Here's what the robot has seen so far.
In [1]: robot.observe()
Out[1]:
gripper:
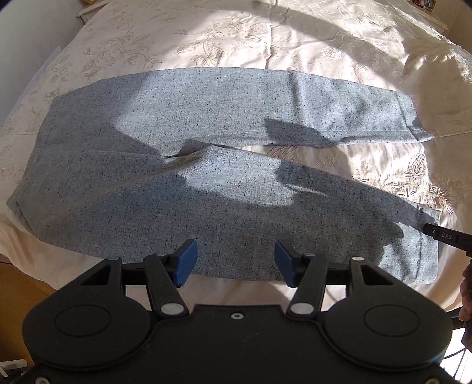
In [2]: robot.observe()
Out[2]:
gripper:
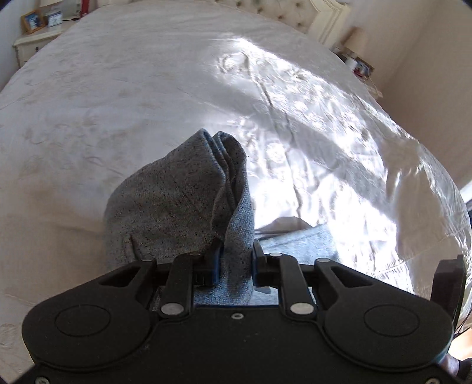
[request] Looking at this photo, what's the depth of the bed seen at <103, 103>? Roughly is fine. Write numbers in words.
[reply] Forty centimetres
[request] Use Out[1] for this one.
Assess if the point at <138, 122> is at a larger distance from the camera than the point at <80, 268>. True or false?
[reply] True
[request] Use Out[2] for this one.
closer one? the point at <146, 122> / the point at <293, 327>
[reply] The point at <293, 327>
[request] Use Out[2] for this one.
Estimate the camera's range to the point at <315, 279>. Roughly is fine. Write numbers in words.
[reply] Nine centimetres
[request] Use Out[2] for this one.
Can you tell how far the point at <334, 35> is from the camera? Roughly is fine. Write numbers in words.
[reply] One hundred twenty-seven centimetres
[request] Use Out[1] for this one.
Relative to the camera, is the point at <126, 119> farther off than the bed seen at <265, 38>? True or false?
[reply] False
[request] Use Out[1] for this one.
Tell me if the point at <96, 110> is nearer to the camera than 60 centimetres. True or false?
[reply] True
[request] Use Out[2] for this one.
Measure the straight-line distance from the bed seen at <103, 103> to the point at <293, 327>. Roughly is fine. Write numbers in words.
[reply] Fifty-four centimetres
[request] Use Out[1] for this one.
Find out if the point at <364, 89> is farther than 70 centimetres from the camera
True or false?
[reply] False
